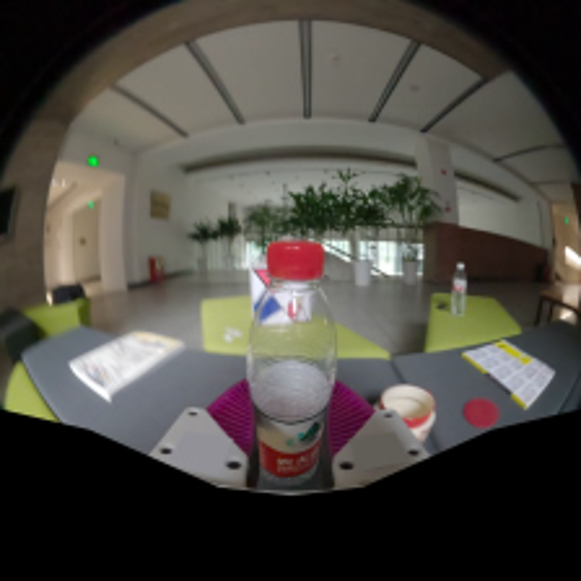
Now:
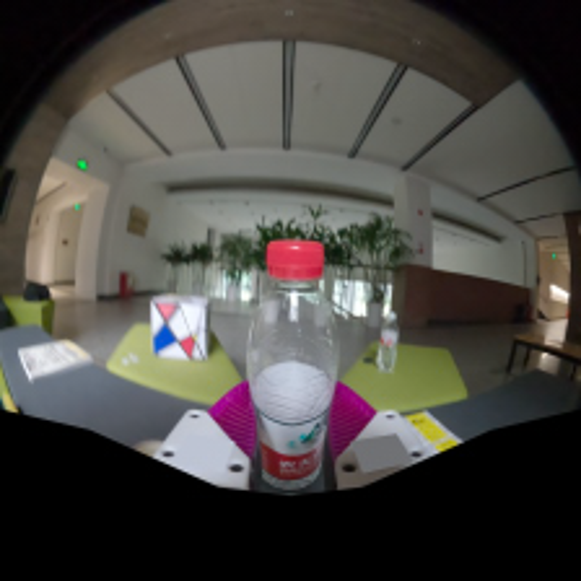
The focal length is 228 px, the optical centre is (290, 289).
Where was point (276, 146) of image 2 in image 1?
[297, 116]
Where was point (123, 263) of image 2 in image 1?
[150, 249]
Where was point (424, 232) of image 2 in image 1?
[449, 190]
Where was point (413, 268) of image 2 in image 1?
[443, 226]
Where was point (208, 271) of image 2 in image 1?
[234, 244]
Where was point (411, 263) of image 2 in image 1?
[440, 221]
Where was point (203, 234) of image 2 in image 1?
[225, 209]
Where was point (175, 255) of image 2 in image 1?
[201, 233]
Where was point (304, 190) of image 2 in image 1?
[327, 155]
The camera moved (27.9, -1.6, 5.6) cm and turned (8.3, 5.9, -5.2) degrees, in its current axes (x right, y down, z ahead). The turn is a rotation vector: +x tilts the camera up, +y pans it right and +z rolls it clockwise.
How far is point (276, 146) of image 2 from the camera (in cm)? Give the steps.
In image 1: (297, 116)
Lens distortion: too large to triangulate
Depth ~ 345.2 cm
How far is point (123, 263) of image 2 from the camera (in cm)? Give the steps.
In image 1: (150, 249)
Lens distortion: too large to triangulate
Depth ~ 415.5 cm
